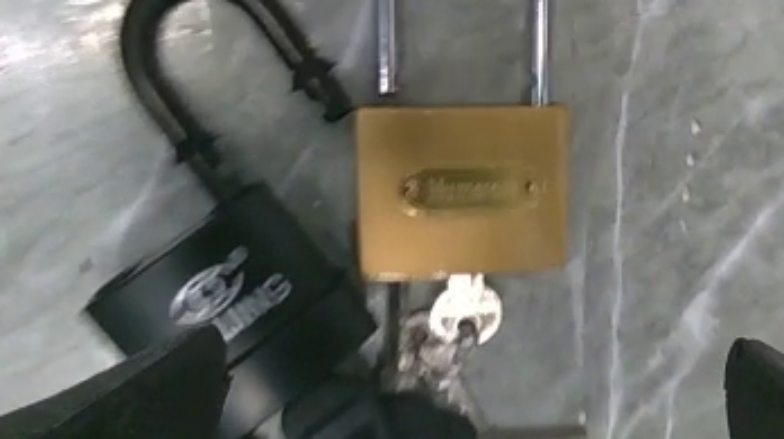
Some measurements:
What lateral offset separates the long-shackle brass padlock at [462, 187] from the gripper's fingertips?
Answer: 0.007 m to the left
How far is it, along the gripper's heading, from the fingertips to the long-shackle brass padlock at [462, 187]?
[a] 0.076 m
[b] 0.018 m
[c] 0.037 m
[d] 0.159 m
Answer: a
From this vantage point, how far off is the black padlock at [248, 273]?
[a] 0.105 m
[b] 0.211 m
Answer: b
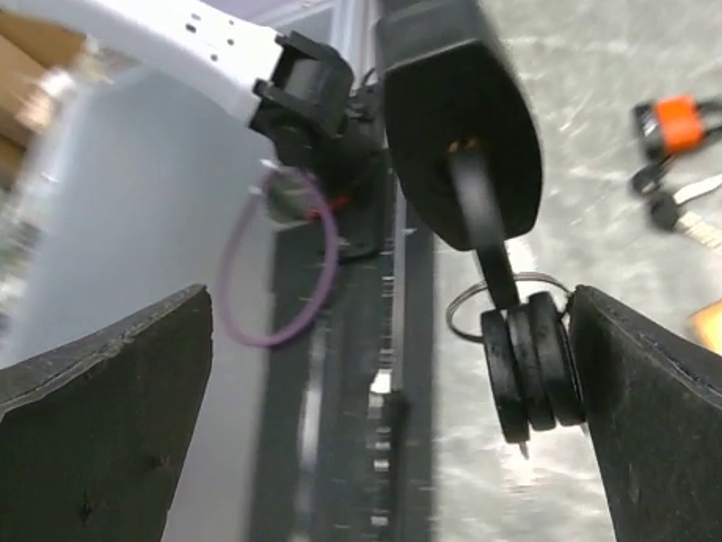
What lateral offset separates the key at [667, 212] from the gripper's fingertips?
[a] 0.190 m to the left
[b] 0.190 m to the right
Answer: b
How far is it, along the gripper's heading, from the fingertips to the key at [667, 212]?
[a] 0.214 m
[b] 0.113 m
[c] 0.059 m
[d] 0.407 m
Answer: a
